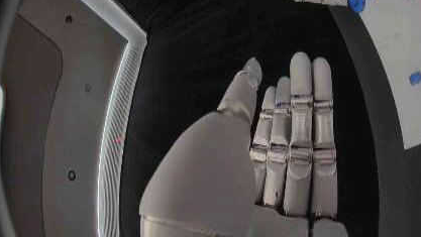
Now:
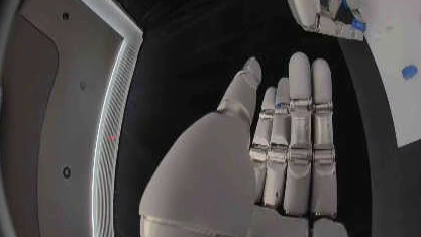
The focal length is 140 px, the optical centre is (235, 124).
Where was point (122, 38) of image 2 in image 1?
[126, 41]
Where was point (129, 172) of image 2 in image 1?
[134, 174]
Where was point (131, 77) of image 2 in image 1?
[136, 79]
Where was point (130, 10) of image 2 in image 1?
[134, 13]
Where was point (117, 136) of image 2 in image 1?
[122, 138]
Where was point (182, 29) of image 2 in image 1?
[186, 31]
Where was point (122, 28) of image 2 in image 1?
[126, 31]
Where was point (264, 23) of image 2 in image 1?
[268, 24]
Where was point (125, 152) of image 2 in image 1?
[130, 154]
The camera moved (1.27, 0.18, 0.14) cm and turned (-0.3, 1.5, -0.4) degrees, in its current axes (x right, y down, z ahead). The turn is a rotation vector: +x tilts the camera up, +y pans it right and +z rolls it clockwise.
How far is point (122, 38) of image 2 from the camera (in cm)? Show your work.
In image 1: (126, 41)
Lens distortion: too large to triangulate
Depth by eye ≈ 131.2 cm
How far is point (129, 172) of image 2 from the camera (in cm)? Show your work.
In image 1: (134, 174)
Lens distortion: too large to triangulate
Depth by eye ≈ 93.7 cm
